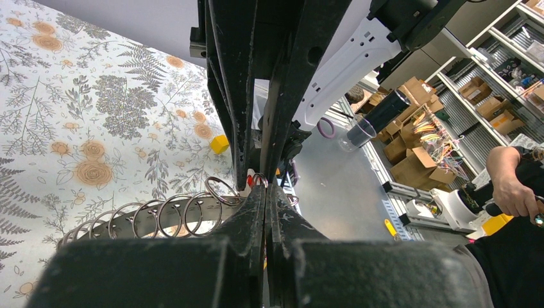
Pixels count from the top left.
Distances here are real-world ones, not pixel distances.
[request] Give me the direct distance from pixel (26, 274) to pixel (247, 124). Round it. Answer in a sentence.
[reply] The 3D distance between pixel (26, 274) and pixel (247, 124) comes to 31 cm.
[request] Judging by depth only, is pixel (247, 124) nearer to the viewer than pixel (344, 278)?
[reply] No.
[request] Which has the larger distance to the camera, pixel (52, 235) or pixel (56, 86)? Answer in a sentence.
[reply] From the camera's viewpoint, the farther of pixel (52, 235) and pixel (56, 86) is pixel (56, 86).
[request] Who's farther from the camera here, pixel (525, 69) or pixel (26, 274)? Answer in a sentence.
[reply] Of pixel (525, 69) and pixel (26, 274), the one farther from the camera is pixel (525, 69).
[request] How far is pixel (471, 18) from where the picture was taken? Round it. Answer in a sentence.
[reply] Pixel (471, 18) is at a depth of 344 cm.
